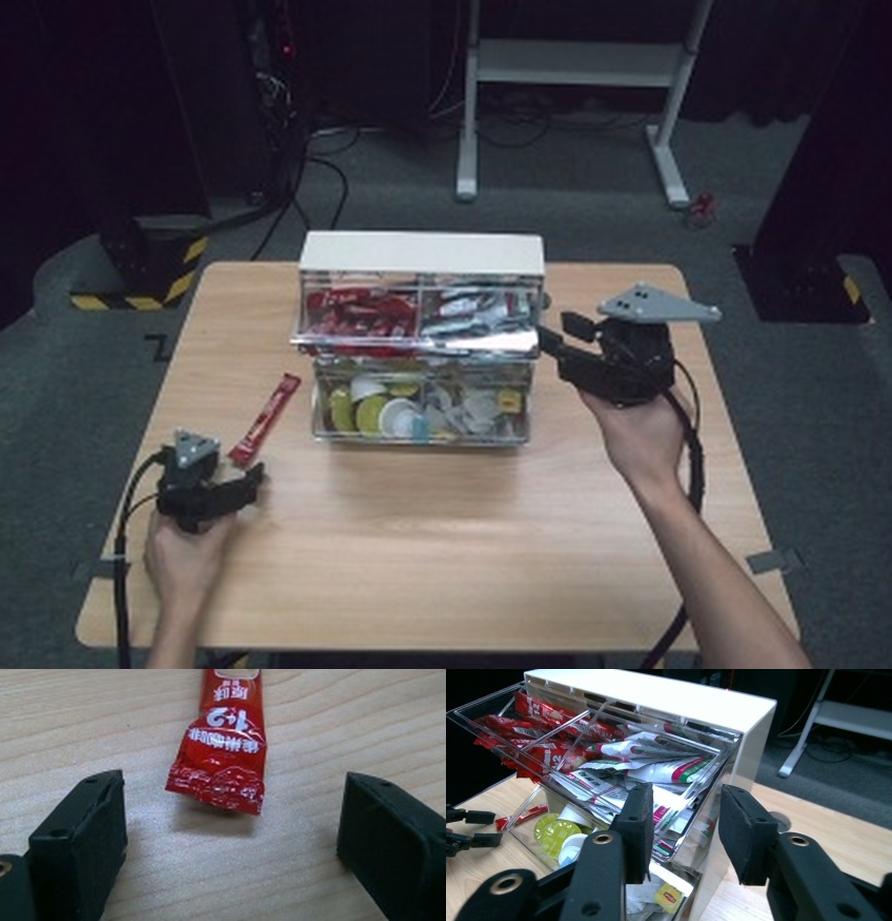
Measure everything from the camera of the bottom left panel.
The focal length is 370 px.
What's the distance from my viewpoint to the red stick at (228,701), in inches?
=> ~4.5 inches.
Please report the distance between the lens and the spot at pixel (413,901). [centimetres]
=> ~6.8 centimetres.
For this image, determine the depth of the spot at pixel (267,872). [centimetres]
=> ~10.6 centimetres.
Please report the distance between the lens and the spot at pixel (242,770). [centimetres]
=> ~10.4 centimetres.
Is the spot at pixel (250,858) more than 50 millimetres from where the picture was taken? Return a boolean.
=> True
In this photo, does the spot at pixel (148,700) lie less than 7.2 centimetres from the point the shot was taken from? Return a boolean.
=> False
